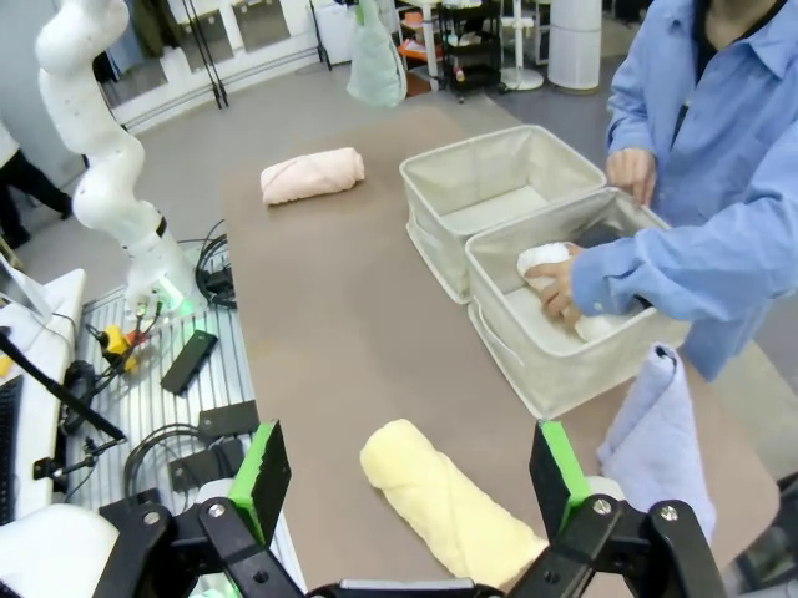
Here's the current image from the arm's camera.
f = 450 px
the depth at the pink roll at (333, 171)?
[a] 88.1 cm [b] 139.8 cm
a
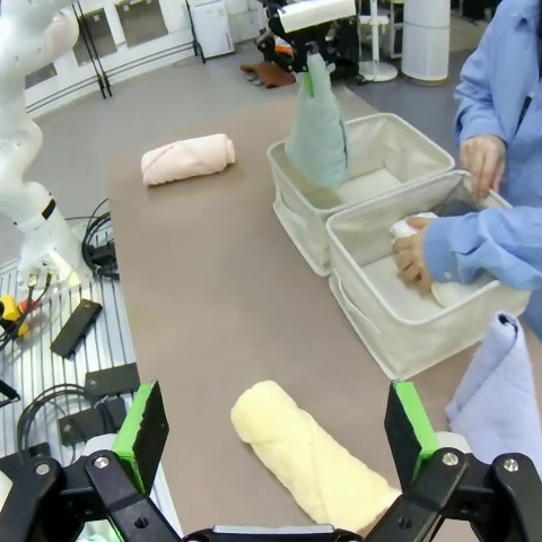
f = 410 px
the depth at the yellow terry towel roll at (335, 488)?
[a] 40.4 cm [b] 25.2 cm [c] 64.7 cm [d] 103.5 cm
a
